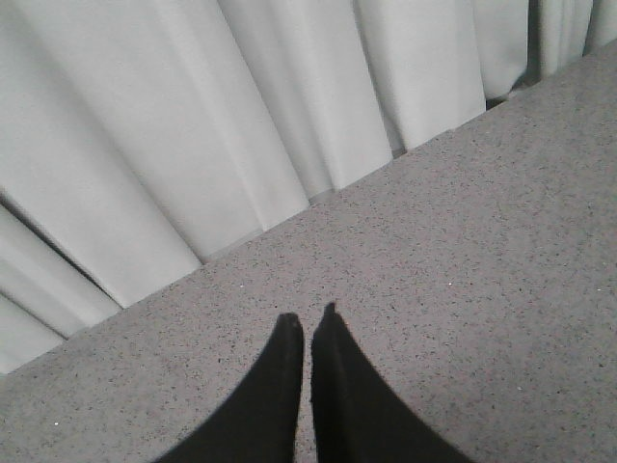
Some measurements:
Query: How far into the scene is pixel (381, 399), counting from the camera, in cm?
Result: 7.7 centimeters
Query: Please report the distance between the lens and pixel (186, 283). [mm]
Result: 583 millimeters
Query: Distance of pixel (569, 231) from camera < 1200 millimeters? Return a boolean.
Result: true
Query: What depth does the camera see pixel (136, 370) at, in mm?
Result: 516 millimeters
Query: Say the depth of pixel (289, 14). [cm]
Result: 45.2 centimeters
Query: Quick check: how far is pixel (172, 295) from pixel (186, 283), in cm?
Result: 2.2 centimeters
